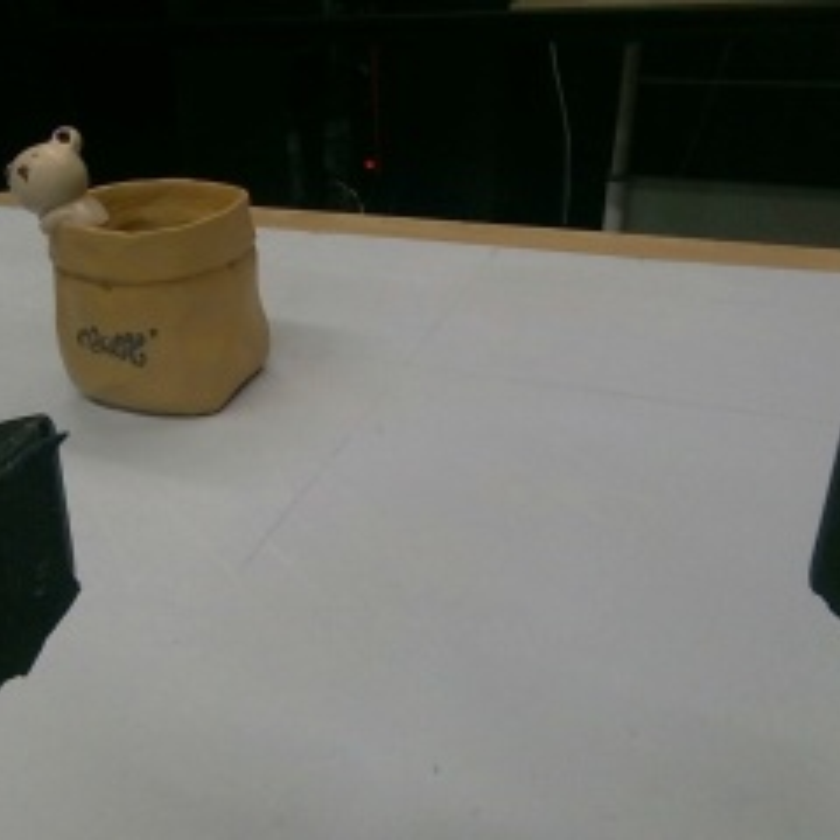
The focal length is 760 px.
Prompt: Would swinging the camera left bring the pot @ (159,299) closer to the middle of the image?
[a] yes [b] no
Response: a

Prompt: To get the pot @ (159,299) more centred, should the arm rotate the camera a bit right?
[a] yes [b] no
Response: b

